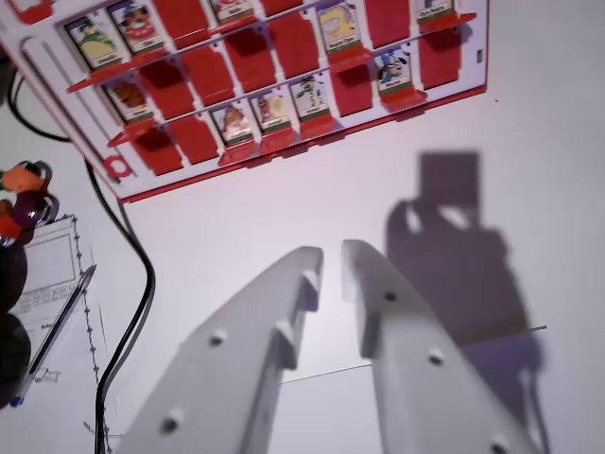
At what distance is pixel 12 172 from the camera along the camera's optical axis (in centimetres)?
29.1

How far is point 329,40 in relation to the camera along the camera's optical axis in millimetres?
225

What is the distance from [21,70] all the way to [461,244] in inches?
12.95

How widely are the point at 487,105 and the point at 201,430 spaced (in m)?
0.282

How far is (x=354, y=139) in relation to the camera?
267 millimetres

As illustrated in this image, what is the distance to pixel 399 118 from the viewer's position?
0.262 meters

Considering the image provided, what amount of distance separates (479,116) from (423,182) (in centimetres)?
6.6

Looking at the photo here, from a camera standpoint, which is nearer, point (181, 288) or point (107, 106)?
point (107, 106)

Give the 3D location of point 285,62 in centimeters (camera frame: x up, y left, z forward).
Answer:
(10.5, 1.3, 22.7)

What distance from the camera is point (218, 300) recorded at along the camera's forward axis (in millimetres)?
271

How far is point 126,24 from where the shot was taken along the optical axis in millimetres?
209

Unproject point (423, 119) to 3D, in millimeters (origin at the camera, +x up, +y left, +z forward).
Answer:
(75, -94, 259)

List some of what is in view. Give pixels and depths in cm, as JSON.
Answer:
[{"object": "bare white table", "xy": [528, 142], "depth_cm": 24.5}]

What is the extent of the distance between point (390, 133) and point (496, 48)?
0.103 meters

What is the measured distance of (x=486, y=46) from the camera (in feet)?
0.747

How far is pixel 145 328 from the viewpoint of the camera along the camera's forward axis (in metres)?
0.277

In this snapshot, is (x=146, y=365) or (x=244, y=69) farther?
(x=146, y=365)

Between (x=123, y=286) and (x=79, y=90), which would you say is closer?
(x=79, y=90)
